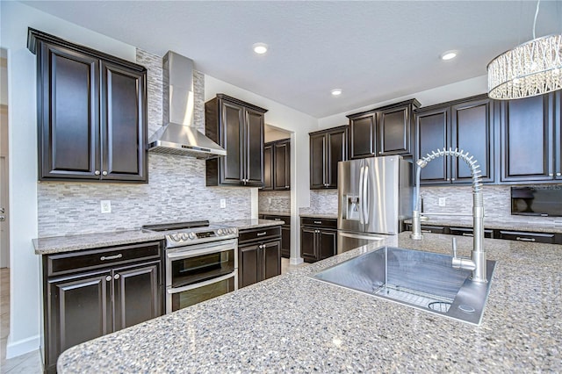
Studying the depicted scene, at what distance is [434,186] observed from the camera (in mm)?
3613

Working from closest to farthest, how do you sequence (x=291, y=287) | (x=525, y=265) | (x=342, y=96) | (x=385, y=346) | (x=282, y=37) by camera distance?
(x=385, y=346) < (x=291, y=287) < (x=525, y=265) < (x=282, y=37) < (x=342, y=96)

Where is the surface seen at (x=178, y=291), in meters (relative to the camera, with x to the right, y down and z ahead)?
(-0.92, 0.95, 2.30)

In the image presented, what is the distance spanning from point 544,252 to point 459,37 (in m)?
2.15

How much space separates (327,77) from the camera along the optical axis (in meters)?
3.41

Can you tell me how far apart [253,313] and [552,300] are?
95 centimetres

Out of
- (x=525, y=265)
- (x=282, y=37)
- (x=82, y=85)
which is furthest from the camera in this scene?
(x=282, y=37)

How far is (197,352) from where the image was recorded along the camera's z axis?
1.85 ft

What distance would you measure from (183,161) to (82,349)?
8.69ft

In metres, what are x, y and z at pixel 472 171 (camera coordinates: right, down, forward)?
(0.81, -0.06, 1.08)

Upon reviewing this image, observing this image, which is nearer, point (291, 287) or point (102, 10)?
point (291, 287)

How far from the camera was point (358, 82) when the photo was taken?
11.8 feet

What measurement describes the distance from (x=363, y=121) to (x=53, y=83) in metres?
3.77

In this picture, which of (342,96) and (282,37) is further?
(342,96)

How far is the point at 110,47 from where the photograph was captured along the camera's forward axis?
101 inches

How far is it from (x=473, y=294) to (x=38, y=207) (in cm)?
293

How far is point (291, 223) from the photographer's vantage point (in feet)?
15.7

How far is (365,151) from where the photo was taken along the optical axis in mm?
4074

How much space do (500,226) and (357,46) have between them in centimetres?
250

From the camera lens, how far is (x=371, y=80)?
138 inches

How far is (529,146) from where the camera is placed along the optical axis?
112 inches

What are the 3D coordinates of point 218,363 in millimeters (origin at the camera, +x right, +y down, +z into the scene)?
(-129, 361, 523)

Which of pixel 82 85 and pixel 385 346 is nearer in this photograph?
pixel 385 346
